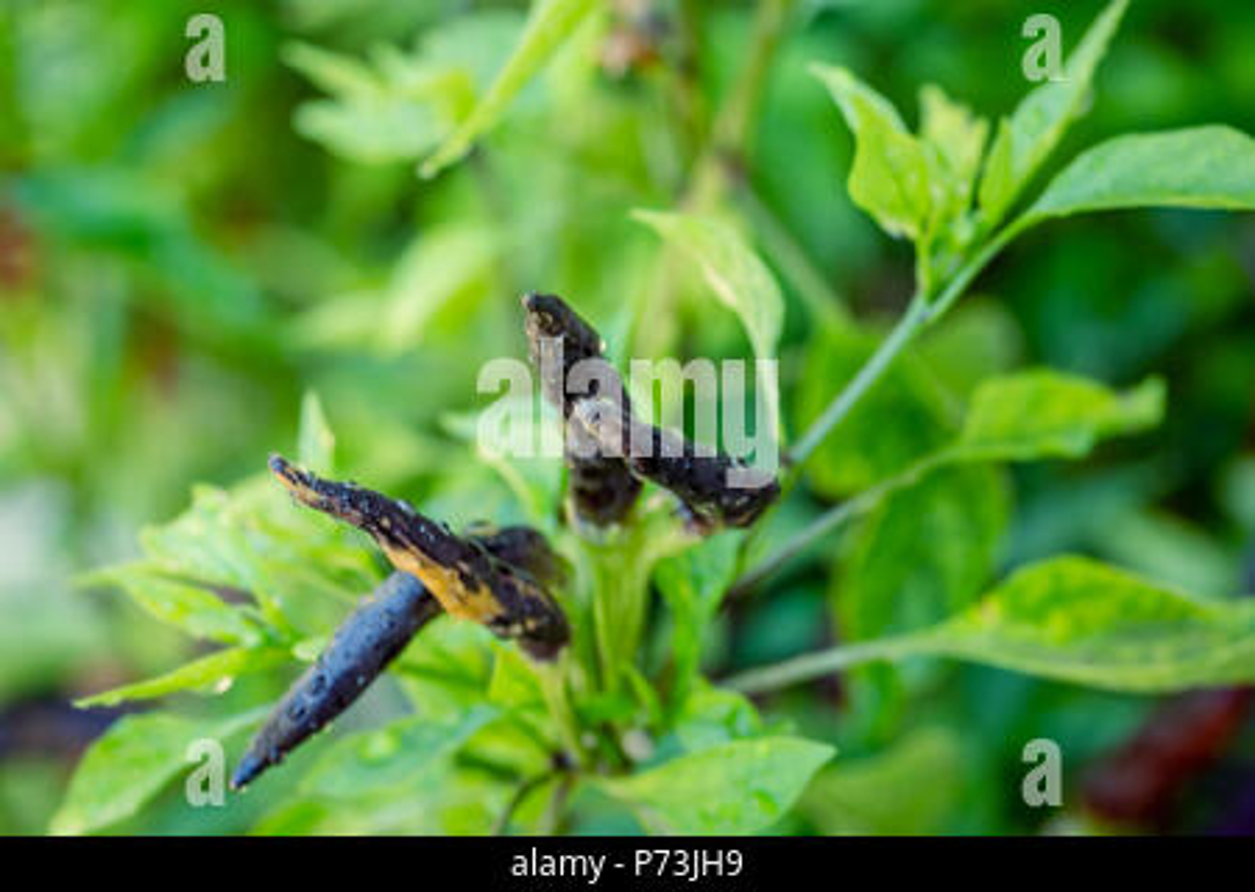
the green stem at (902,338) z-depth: 26.6 centimeters
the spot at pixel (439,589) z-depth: 24.0 centimeters
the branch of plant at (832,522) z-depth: 28.9 centimeters
